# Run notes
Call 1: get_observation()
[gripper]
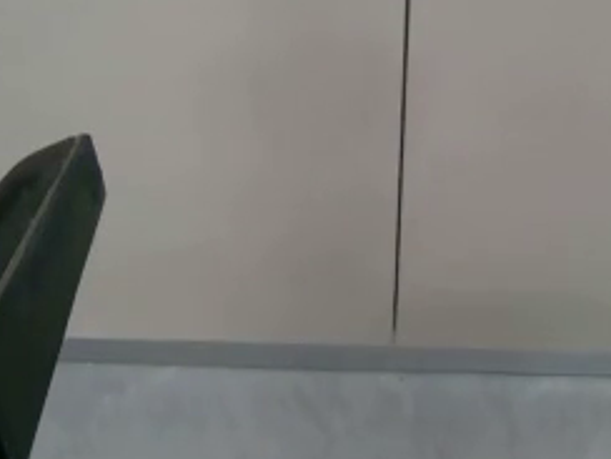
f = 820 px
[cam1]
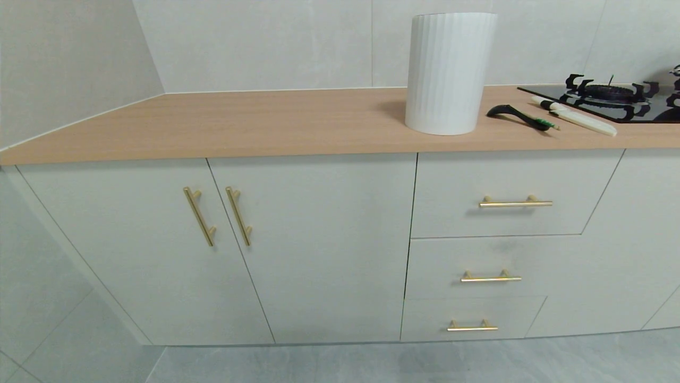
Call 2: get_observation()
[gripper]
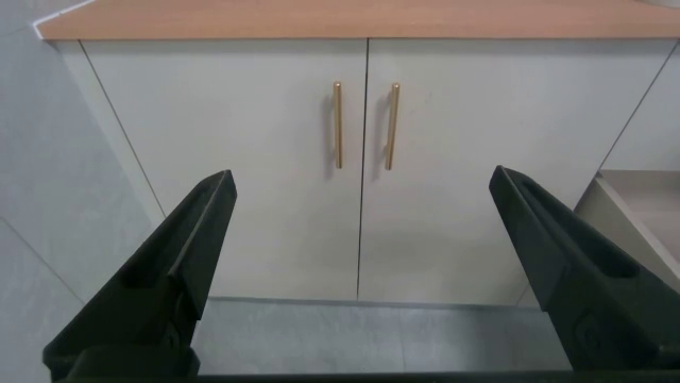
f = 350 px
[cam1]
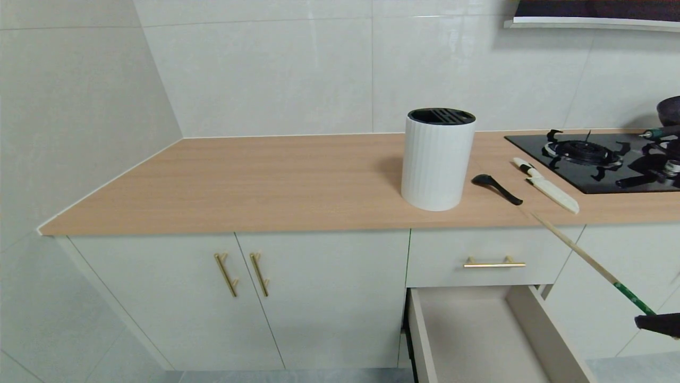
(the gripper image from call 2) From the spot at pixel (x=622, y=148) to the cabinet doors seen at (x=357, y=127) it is 44.6 centimeters.
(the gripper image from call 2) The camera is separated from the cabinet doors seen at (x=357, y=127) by 55.0 centimeters.
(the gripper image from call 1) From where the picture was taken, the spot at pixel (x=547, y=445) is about 80.4 centimeters away.
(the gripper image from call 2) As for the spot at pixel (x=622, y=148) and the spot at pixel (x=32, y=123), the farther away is the spot at pixel (x=622, y=148).
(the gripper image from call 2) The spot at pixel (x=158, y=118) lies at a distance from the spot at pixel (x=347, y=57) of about 32.5 centimeters.
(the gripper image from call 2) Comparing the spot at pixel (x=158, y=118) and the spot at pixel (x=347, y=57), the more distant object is the spot at pixel (x=158, y=118).
